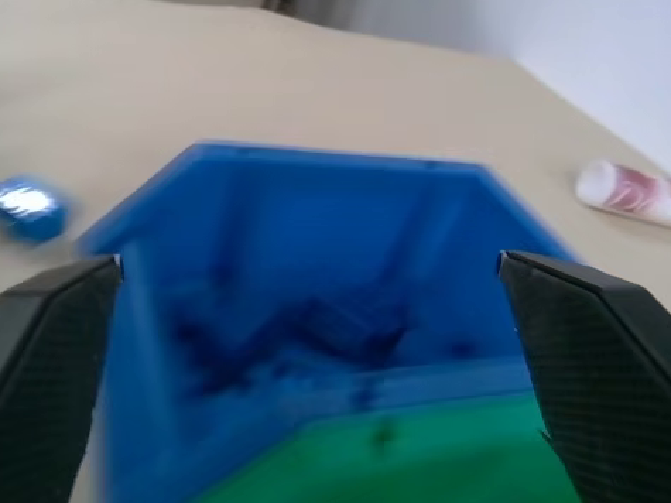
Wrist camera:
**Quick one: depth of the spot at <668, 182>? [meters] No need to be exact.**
0.51 m

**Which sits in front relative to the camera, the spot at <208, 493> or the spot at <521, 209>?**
the spot at <208, 493>

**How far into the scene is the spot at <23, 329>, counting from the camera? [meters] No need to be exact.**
0.06 m

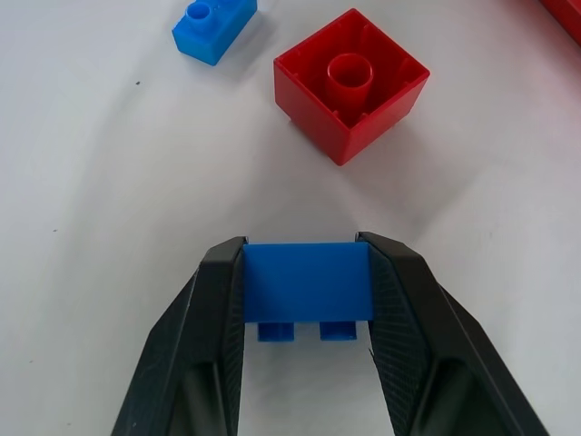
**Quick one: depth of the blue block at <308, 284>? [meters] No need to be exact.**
0.09 m

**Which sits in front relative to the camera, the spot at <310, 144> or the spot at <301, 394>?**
the spot at <301, 394>

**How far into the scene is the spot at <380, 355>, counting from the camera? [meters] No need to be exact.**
0.08 m

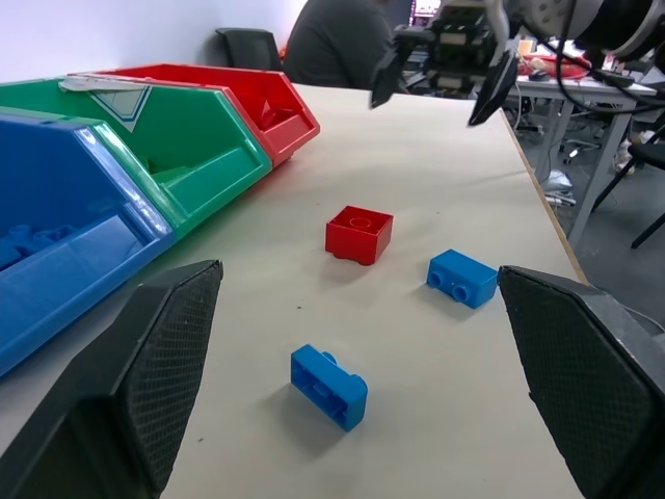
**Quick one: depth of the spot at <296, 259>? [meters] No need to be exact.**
0.25 m

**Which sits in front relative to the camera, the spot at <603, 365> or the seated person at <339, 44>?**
the spot at <603, 365>

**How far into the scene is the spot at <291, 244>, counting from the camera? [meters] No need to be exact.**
0.26 m

